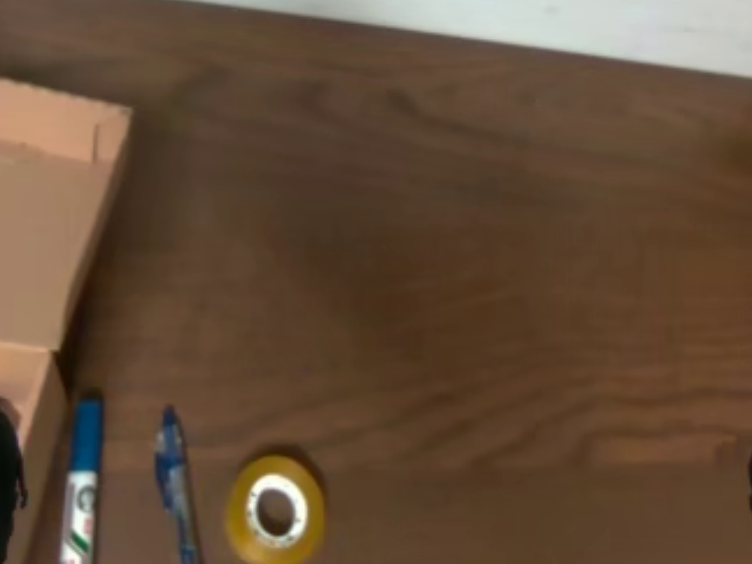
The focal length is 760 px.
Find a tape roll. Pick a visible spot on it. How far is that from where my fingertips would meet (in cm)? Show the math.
Where the fingertips would meet: at (378, 465), depth ≈ 9.5 cm
Tape roll: at (275, 544), depth ≈ 40.7 cm
Ahead = object depth - fingertip depth = 40.7 - 9.5 = 31.2 cm
Right of the fingertips ≈ -5.6 cm
Down from the fingertips ≈ 15.8 cm
Total distance = √(ahead² + right² + down²) = √(31.2² + (-5.6)² + 15.8²) = 35.4 cm
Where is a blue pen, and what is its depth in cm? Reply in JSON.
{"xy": [171, 439], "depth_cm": 42.9}
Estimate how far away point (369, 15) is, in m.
0.626
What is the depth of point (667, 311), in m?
0.569
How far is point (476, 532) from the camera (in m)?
0.452
